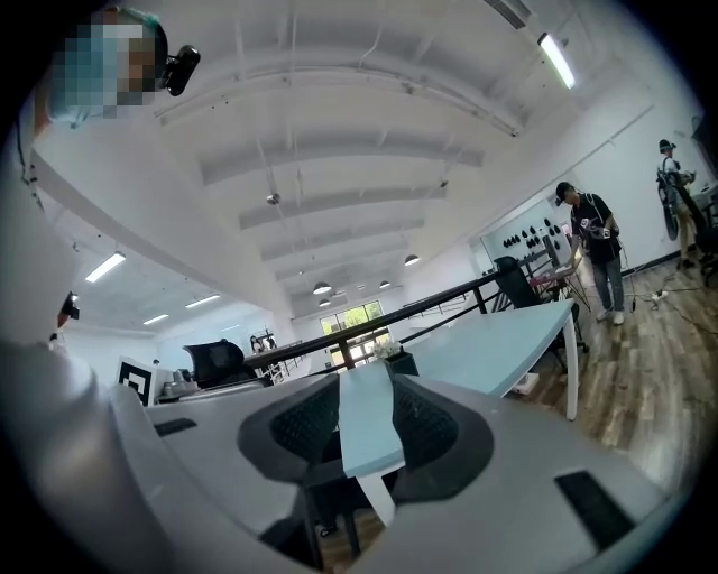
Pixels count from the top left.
The camera sees pixel column 448, row 158 at a depth of three hundred five centimetres.
The camera sees pixel column 395, row 214 at a depth of five hundred twenty centimetres.
The camera sees pixel column 451, row 161 at a depth of three hundred sixteen centimetres.
The camera sees pixel column 293, row 223 at a depth of four hundred centimetres.
The camera sees pixel column 303, row 150 at a depth of two hundred twenty-one centimetres.
The camera sees pixel column 287, row 269 at a depth of five hundred seventy-nine centimetres.
